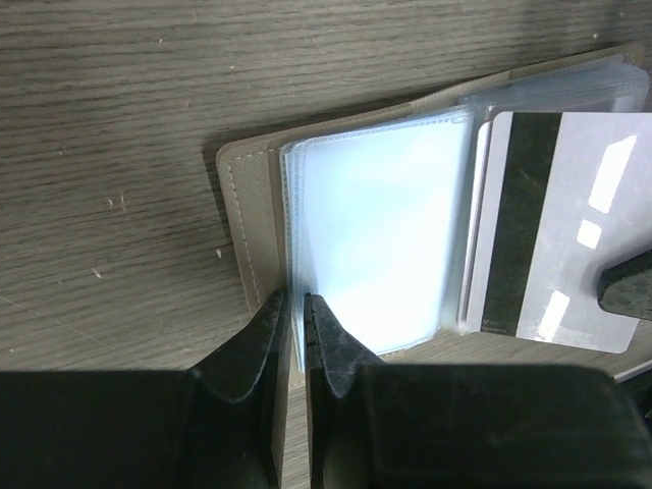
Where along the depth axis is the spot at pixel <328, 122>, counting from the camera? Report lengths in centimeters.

12.7 cm

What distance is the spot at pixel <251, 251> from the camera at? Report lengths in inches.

5.3 in

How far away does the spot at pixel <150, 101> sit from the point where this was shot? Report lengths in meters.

0.105 m

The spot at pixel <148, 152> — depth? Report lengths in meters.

0.110 m

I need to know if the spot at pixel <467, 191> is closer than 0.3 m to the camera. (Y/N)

Y

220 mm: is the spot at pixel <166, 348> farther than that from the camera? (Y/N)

N

